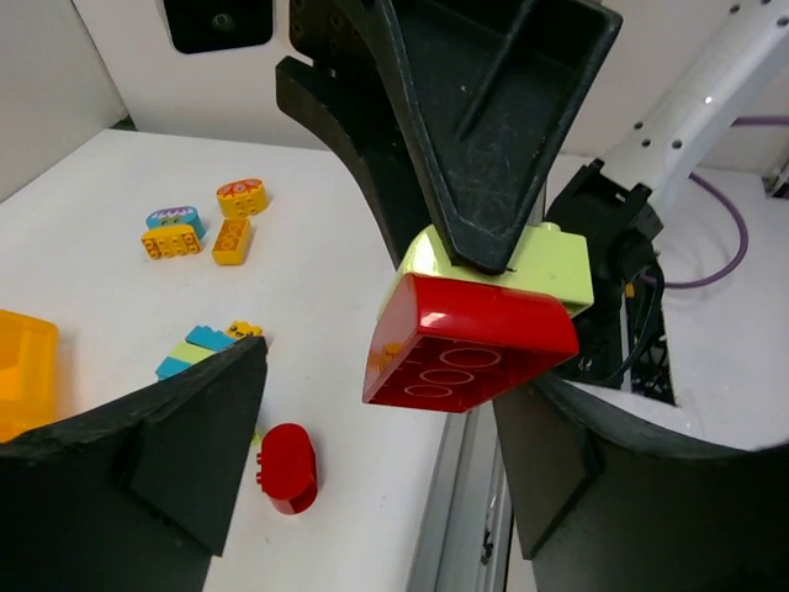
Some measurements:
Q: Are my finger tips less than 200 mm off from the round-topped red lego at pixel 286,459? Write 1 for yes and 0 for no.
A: 0
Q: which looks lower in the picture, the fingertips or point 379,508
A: point 379,508
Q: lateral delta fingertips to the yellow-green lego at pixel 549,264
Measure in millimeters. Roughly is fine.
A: right 43
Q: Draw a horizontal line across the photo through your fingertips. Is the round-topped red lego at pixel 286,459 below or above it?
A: below
